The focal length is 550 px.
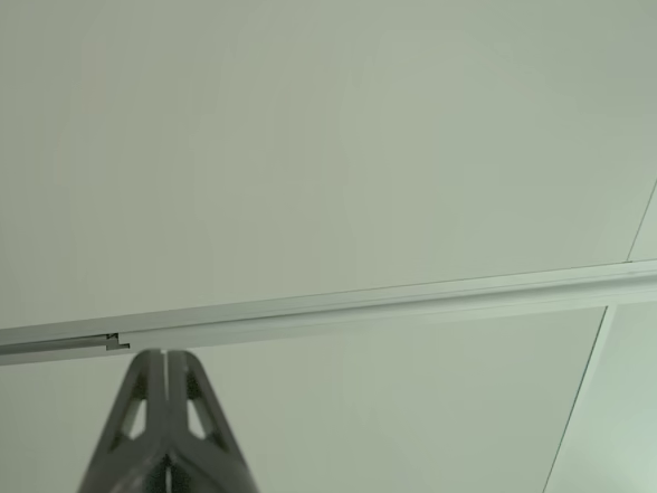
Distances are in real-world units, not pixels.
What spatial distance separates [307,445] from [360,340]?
21.2 centimetres

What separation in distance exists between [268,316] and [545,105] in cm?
43.3

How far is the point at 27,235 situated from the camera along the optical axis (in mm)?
629

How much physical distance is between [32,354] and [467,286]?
63.8cm

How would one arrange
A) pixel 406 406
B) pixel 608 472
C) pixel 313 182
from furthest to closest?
1. pixel 608 472
2. pixel 406 406
3. pixel 313 182

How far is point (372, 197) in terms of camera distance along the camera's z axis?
0.767m

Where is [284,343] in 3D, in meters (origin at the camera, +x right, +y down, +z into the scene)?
(-0.063, 0.143, 0.824)

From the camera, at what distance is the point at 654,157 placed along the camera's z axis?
2.873ft

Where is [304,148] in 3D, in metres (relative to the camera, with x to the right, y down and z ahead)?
(-0.032, -0.120, 0.710)

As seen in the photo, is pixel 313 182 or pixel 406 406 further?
pixel 406 406

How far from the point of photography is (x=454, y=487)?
3.462 ft

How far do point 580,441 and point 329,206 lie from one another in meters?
0.695

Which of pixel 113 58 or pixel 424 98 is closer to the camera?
pixel 113 58

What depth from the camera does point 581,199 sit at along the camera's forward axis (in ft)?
2.845

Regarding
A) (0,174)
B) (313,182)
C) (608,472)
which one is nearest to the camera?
(0,174)

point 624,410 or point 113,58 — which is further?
point 624,410

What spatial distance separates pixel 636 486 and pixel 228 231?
100.8 cm

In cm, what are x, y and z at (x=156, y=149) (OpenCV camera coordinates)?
(-20.1, -11.9, 64.8)

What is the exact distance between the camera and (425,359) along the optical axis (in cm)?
91.3

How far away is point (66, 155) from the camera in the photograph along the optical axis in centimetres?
61.2

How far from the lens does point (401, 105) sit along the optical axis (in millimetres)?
728

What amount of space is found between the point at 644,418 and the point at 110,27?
1.102 m

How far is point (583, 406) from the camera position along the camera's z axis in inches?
41.46
